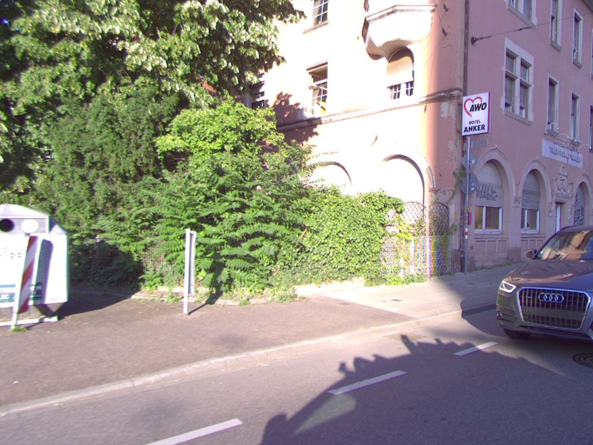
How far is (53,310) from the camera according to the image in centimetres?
685

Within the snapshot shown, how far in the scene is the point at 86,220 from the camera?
9.82 metres

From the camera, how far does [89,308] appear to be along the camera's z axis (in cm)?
761

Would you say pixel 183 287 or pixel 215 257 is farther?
pixel 183 287

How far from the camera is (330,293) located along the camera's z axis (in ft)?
30.4

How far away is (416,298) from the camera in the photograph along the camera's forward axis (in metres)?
9.06

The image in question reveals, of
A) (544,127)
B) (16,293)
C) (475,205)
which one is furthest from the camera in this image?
(544,127)

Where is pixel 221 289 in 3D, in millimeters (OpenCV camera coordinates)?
(-1397, 1201, 8612)

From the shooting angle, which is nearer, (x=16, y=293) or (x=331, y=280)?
(x=16, y=293)

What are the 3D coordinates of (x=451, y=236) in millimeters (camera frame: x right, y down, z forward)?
(4511, 388, 13035)

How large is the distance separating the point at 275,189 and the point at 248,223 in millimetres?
823

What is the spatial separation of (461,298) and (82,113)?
29.8 feet

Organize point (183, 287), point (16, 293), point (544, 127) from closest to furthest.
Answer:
point (16, 293)
point (183, 287)
point (544, 127)

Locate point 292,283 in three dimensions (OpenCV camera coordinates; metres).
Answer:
(-0.07, 1.16, 8.95)

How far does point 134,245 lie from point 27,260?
9.62 ft

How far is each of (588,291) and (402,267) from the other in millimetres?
6523

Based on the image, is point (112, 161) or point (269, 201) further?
point (112, 161)

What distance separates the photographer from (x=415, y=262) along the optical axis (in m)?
12.0

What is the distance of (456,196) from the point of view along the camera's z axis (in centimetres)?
1325

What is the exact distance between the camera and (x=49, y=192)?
400 inches

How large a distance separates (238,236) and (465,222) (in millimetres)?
7633

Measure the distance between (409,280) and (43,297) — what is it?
780 centimetres

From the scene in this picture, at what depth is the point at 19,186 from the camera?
10314 mm
